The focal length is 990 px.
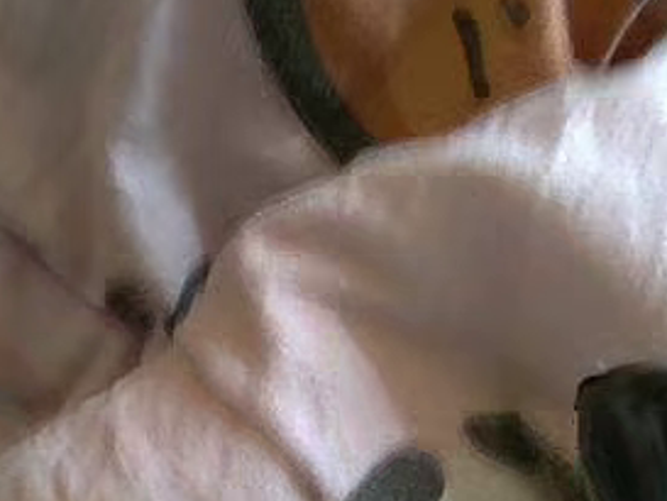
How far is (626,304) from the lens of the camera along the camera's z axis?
0.125 metres

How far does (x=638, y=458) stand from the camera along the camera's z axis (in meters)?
0.096

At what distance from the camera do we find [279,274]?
13.8 cm

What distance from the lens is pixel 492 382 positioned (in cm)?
13.9

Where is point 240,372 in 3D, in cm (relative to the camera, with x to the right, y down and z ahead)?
(-1.3, 1.7, 13.3)

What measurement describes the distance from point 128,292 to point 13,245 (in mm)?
25

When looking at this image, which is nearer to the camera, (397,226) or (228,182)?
(397,226)

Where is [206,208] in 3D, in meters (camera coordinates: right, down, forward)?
(-0.023, -0.007, 0.174)

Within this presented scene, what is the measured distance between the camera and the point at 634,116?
0.134 m

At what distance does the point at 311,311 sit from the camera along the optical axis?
13.6 cm

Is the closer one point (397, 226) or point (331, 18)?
point (397, 226)

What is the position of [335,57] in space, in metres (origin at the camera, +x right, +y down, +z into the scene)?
(0.000, -0.032, 0.166)

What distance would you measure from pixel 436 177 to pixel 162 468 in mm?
55

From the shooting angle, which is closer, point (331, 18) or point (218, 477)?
point (218, 477)

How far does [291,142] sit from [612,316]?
0.067 metres

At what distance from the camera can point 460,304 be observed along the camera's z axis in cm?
13.6

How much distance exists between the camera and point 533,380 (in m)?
0.137

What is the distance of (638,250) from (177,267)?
8.3 cm

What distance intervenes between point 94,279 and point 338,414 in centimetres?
7.2

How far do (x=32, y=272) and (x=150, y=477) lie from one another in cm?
7.1

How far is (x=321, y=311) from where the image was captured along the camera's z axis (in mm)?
137
